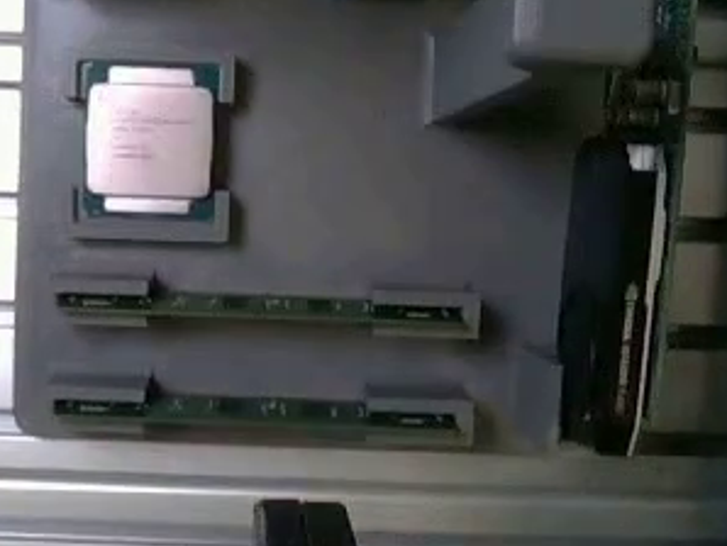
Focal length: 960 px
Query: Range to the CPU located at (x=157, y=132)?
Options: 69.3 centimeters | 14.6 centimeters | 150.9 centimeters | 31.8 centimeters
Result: 31.8 centimeters
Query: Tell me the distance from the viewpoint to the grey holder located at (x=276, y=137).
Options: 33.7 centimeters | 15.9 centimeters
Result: 33.7 centimeters
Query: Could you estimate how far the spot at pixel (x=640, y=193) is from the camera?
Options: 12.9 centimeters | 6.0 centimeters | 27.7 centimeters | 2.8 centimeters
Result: 27.7 centimeters
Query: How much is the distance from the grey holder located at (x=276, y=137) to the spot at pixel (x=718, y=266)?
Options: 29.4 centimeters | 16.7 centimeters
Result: 16.7 centimeters
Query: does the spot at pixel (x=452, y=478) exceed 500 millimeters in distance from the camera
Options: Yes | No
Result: No
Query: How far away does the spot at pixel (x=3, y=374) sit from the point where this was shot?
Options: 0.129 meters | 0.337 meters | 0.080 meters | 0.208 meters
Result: 0.337 meters
